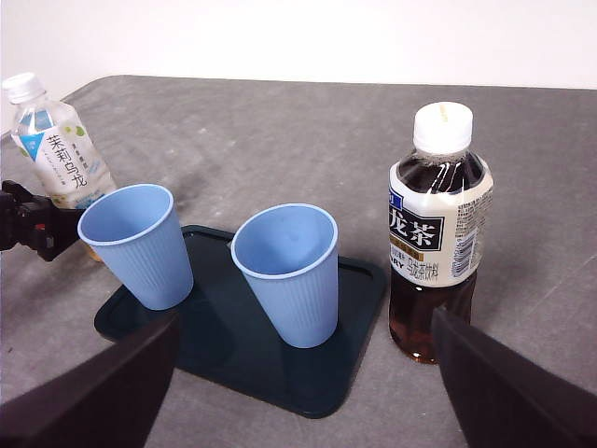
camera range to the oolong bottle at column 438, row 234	24.5 centimetres
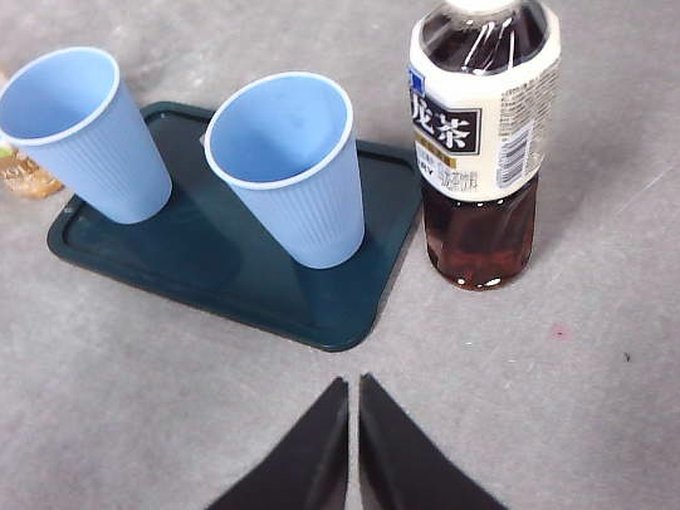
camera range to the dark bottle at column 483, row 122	22.9 centimetres
